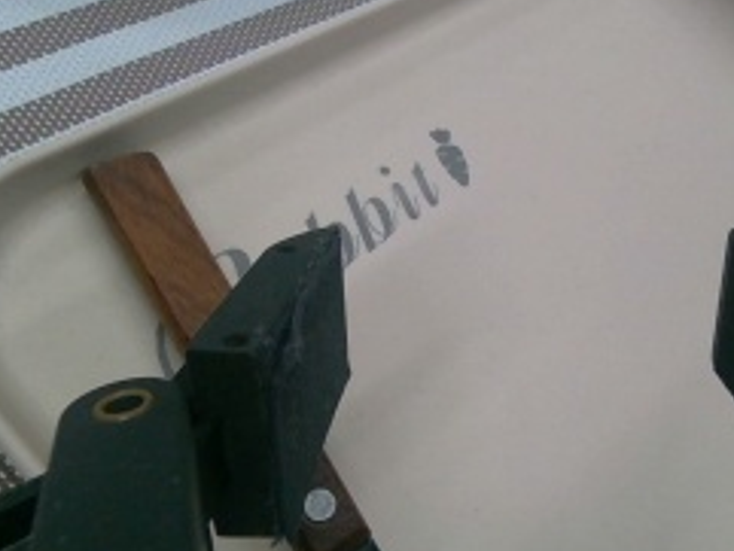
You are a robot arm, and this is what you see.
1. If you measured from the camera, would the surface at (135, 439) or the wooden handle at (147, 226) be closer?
The surface at (135, 439).
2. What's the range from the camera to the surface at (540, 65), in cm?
21.6 cm.
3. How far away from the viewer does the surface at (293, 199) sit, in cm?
17.0 cm.
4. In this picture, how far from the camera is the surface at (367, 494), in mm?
139 mm.
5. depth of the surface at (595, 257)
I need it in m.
0.182 m.
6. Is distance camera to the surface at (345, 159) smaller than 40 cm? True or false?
True.
